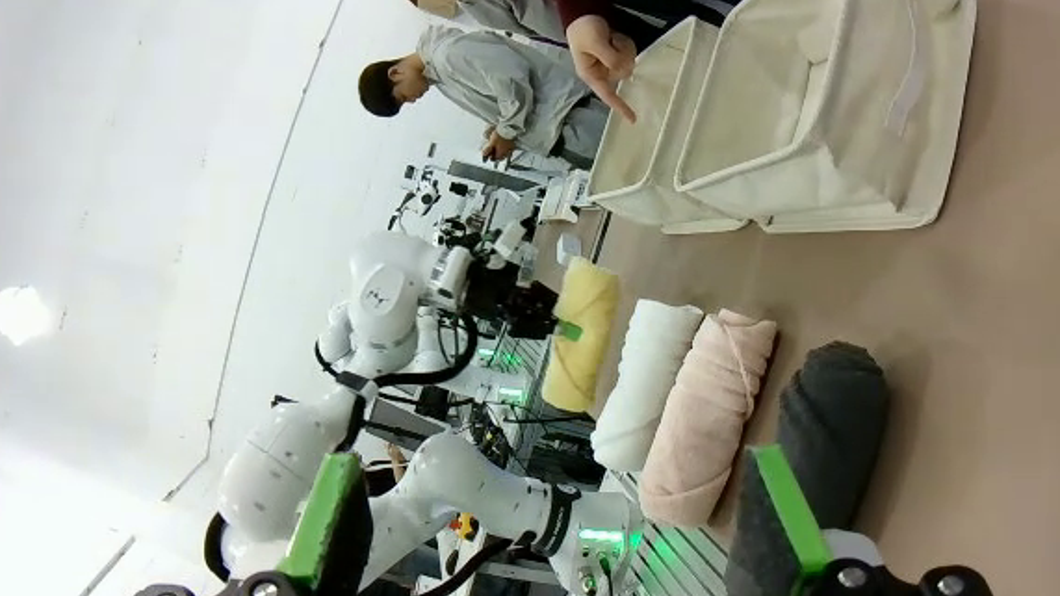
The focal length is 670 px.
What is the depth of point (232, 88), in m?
4.731
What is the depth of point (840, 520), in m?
0.435
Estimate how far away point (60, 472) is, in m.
3.939
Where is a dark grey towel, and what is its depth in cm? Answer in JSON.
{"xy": [832, 424], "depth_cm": 43.1}
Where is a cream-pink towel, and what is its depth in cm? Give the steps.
Position in the image: (711, 396)
Endpoints: (669, 523), (740, 316)
Size in pixels = √((740 - 669)² + (523 - 316)²) = 219 px
True size ≈ 21.2 cm
Depth = focal length · true size / size in pixels = 670 · 21.2 / 219 = 64.9 cm
